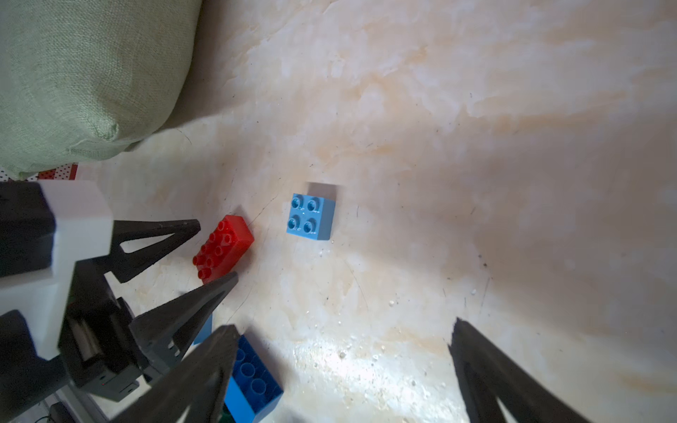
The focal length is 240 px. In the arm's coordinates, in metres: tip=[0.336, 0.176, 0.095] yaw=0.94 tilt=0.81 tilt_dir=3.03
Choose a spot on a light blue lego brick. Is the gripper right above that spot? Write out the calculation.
Light blue lego brick: at (311, 213)
Where the gripper would land: (398, 308)
Gap right in the image ≈ -0.063 m
Gap up in the image ≈ 0.066 m
Image right, in the arm's axes = (cos(yaw), sin(yaw)) = (cos(0.94), sin(0.94)) = (0.590, 0.808)
Image up, in the arm's axes = (-sin(yaw), cos(yaw)) = (-0.808, 0.590)
Move = gap right × image right + gap up × image up = -0.063 × (0.590, 0.808) + 0.066 × (-0.808, 0.590) = (-0.090, -0.012) m
Goal = tip + move = (0.336, 0.176) + (-0.090, -0.012) = (0.246, 0.164) m
Distance to move = √((-0.090)² + (-0.012)²) = 0.091 m
Lined up (within 0.02 m)? 0.091 ≥ 0.02, so no
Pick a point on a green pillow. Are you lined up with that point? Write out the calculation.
Green pillow: at (95, 59)
Where the gripper would land: (398, 308)
Gap right in the image ≈ -0.215 m
Gap up in the image ≈ 0.182 m
Image right, in the arm's axes = (cos(yaw), sin(yaw)) = (cos(0.94), sin(0.94)) = (0.590, 0.808)
Image up, in the arm's axes = (-sin(yaw), cos(yaw)) = (-0.808, 0.590)
Move = gap right × image right + gap up × image up = -0.215 × (0.590, 0.808) + 0.182 × (-0.808, 0.590) = (-0.274, -0.066) m
Goal = tip + move = (0.336, 0.176) + (-0.274, -0.066) = (0.062, 0.110) m
Distance to move = √((-0.274)² + (-0.066)²) = 0.282 m
Lined up (within 0.02 m)? 0.282 ≥ 0.02, so no
